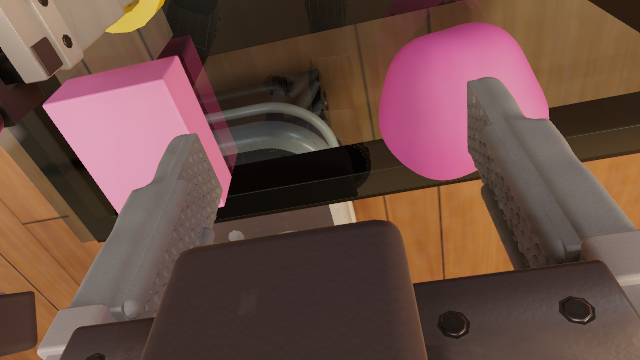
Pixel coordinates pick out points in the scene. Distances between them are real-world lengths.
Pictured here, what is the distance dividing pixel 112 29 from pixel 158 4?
4.1cm

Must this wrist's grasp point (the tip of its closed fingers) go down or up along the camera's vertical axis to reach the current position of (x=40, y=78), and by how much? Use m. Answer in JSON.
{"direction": "up", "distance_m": 0.020}

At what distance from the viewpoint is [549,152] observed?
106 mm

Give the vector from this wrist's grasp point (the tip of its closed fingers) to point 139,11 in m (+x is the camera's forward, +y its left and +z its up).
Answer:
(0.150, 0.133, 0.105)

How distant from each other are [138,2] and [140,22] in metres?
0.024

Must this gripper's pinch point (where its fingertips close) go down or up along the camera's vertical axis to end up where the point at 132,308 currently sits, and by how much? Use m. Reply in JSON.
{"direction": "down", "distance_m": 0.044}

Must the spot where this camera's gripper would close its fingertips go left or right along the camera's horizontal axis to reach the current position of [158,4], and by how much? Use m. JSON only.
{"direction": "left", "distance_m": 0.119}

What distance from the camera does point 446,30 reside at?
0.300 m

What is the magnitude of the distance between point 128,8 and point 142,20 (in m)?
0.022

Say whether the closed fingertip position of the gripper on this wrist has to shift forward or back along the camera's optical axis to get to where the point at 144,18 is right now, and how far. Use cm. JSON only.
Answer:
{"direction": "forward", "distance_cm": 15.3}

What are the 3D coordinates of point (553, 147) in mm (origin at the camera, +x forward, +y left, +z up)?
(107, -58, 8)

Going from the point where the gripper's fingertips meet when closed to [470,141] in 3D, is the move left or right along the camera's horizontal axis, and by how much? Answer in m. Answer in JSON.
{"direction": "right", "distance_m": 0.047}

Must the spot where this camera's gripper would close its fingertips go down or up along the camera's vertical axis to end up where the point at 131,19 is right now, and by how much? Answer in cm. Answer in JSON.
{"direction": "up", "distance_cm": 10.1}

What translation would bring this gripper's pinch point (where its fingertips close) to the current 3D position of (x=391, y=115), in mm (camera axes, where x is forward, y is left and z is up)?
(164, -48, 33)

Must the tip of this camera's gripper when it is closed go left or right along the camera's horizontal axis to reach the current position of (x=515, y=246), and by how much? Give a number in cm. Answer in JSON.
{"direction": "right", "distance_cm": 4.7}

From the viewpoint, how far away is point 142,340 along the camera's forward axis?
7.6cm

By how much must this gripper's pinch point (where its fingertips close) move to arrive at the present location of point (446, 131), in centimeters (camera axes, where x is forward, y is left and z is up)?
(13.5, -8.1, 1.8)

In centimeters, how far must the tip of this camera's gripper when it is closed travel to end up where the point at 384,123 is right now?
18.5

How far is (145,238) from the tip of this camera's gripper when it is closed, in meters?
0.073

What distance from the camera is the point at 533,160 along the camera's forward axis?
0.105 meters
